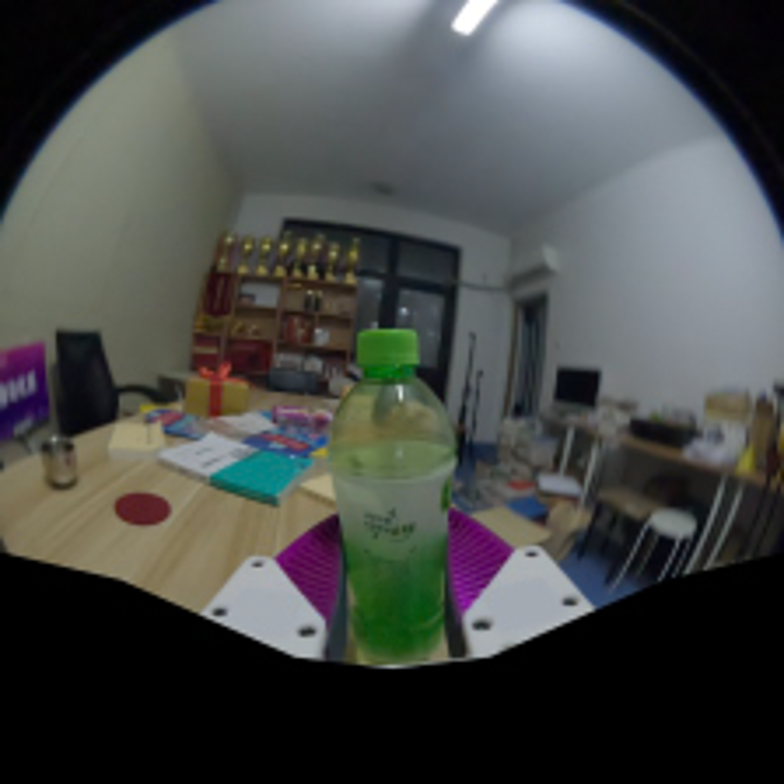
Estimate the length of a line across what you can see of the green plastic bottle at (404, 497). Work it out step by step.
True size ≈ 4.0 cm
Opposite edges: (337, 497), (449, 497)
Size in the image = 449 - 337 = 112 px
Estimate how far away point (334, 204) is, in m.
3.29
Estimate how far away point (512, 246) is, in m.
3.80
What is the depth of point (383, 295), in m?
3.58
